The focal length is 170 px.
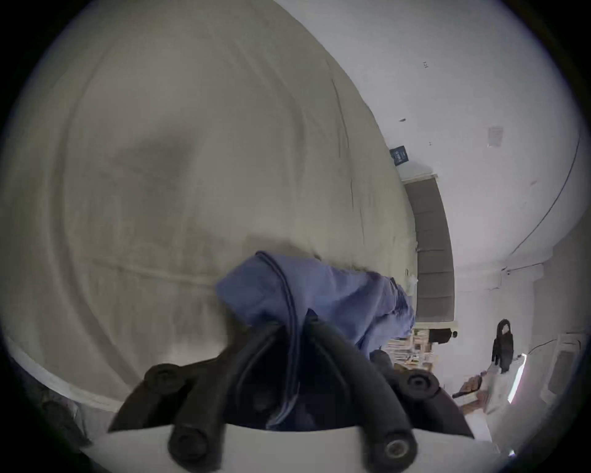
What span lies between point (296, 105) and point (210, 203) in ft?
0.649

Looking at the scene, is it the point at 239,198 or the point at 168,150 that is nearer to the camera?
the point at 168,150

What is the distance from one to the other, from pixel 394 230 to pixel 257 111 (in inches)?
22.64

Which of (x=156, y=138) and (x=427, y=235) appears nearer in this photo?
(x=156, y=138)

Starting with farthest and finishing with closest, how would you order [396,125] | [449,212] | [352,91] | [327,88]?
[449,212], [396,125], [352,91], [327,88]

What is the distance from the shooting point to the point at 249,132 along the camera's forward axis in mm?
141

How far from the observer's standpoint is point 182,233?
94 mm

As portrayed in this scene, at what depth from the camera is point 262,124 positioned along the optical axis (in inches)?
6.08

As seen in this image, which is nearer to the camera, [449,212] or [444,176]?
[444,176]

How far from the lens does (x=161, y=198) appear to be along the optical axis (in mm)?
84

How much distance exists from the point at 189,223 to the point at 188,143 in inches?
2.30

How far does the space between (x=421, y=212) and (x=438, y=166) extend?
1.584 feet

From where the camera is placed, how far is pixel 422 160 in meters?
1.087

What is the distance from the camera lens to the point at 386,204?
1.732ft

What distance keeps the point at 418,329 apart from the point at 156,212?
1.302 meters

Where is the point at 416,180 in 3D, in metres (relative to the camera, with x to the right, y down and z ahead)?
(1.027, -0.485, 1.216)

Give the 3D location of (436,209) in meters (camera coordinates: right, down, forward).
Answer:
(1.056, -0.207, 1.028)

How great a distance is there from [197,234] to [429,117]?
1380 mm

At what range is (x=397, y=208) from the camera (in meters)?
0.691

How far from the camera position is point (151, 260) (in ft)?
0.254

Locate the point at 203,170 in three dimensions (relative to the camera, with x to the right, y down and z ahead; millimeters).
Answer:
(-66, -48, 107)

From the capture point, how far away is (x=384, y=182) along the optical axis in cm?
56.5

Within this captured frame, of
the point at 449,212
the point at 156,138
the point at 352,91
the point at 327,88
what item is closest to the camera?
the point at 156,138
